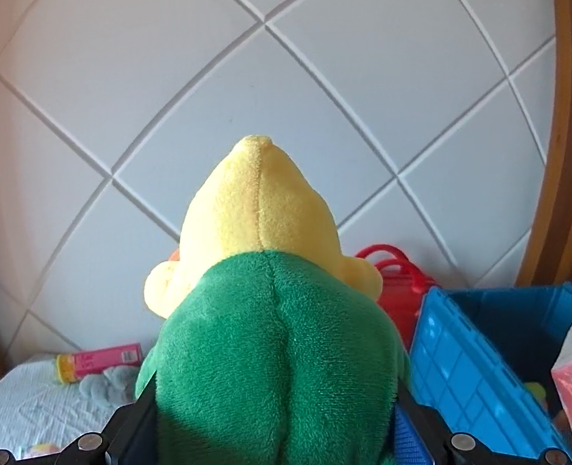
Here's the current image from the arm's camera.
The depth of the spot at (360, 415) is 85 millimetres.
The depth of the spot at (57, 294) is 687 millimetres.
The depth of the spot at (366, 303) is 114 millimetres.
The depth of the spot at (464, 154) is 736 millimetres.
